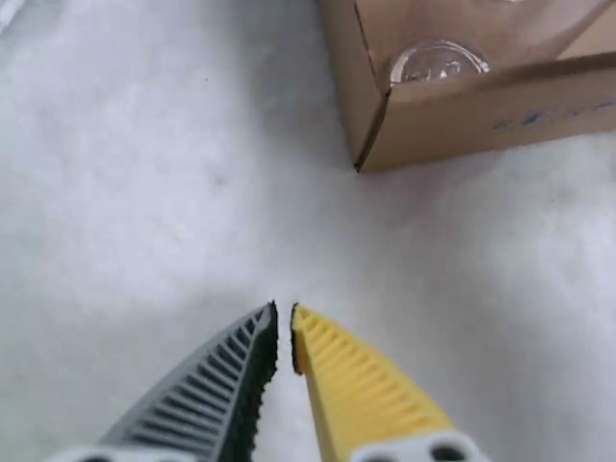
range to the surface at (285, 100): 16 cm.
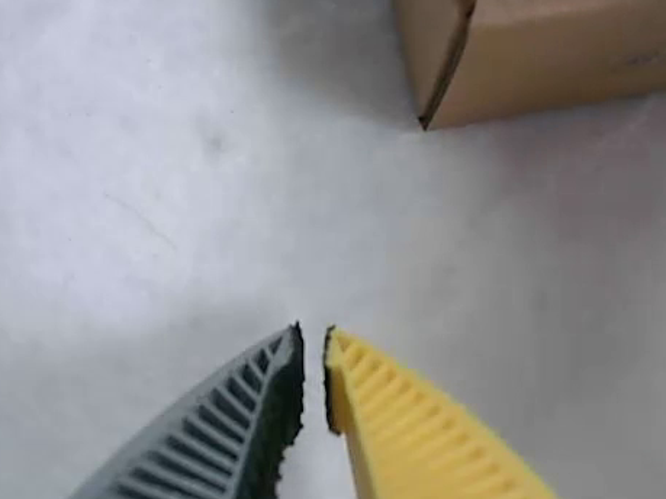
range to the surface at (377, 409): 11 cm.
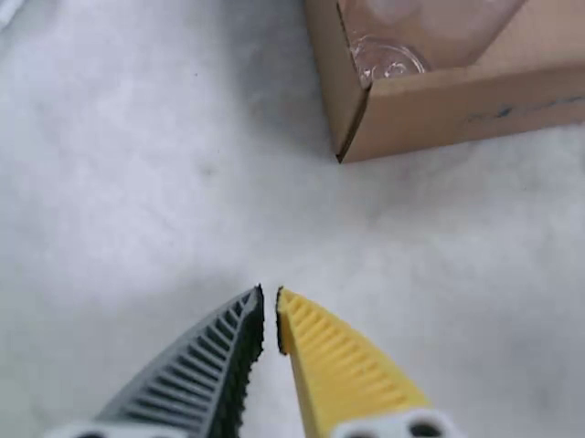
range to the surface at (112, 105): 16 cm.
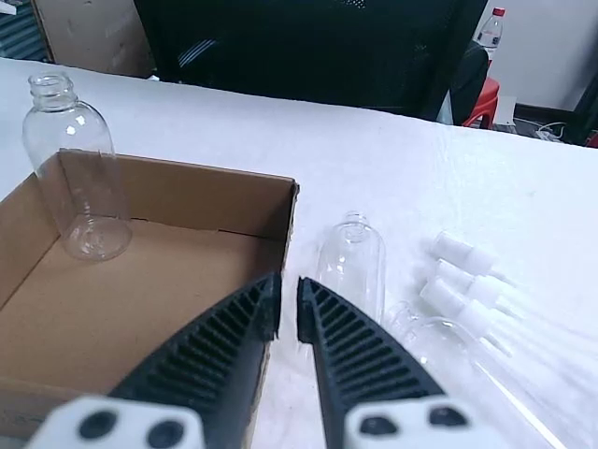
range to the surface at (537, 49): 186 cm.
